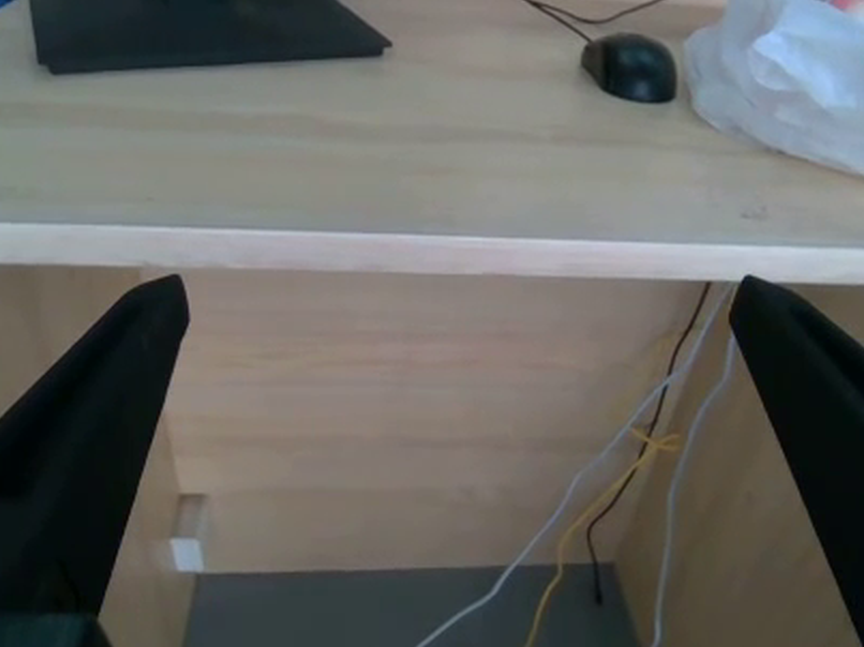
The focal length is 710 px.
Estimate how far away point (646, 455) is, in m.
1.053
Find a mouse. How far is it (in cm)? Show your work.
Pixel: (624, 58)
Edge pixels: (584, 67), (674, 67)
Size in pixels = 674 - 584 = 90 px
True size ≈ 6.0 cm
Distance = focal length × true size / size in pixels = 710 × 6.0 / 90 = 47.3 cm
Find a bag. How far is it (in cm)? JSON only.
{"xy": [811, 84], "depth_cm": 33.3}
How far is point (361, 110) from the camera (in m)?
0.398
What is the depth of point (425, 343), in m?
0.913
